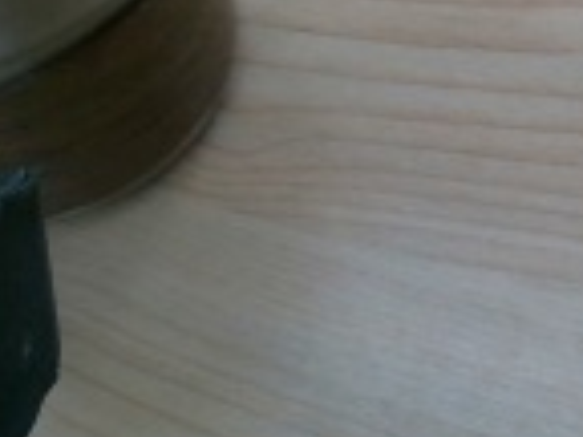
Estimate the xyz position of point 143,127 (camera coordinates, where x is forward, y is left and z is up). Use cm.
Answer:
(13.9, 2.2, 1.4)

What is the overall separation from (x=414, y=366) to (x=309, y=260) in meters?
0.024

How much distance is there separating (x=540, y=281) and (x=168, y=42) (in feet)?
0.219

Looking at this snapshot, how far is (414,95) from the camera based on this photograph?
0.153 m

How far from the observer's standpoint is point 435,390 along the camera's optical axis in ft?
0.422

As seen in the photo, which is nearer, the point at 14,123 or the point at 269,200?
the point at 14,123

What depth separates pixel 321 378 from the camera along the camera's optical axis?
0.434 feet

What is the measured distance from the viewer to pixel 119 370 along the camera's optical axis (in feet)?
0.454

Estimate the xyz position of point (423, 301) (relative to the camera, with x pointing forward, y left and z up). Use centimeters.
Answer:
(13.5, -2.0, -1.3)

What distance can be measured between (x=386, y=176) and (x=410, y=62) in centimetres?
2.4

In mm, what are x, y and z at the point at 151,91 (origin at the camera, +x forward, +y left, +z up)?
(134, 20, 19)

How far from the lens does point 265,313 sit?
13.8 centimetres

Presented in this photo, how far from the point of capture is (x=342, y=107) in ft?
0.505

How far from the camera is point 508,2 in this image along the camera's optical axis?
15.9cm

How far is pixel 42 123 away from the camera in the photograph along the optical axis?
0.127m

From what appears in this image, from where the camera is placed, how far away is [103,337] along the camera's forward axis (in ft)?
0.463

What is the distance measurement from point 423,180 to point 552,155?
0.87 inches

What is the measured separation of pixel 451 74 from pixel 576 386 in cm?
5.9
